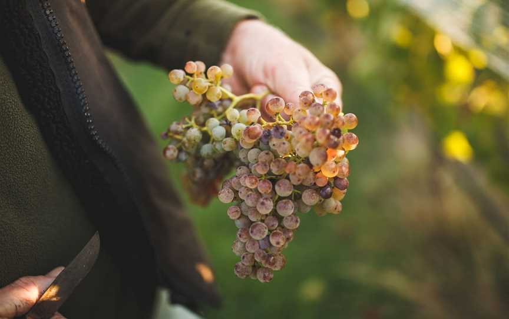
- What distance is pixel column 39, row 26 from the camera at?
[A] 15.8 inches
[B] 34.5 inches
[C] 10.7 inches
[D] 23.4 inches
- D
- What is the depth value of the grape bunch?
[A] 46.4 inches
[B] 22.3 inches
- B
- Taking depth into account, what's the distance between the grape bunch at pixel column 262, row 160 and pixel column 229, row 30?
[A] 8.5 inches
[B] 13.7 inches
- A
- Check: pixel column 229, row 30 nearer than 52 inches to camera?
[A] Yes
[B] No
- A
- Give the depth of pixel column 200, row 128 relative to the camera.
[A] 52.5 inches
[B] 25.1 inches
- B
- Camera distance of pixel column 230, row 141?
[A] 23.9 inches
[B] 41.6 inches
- A
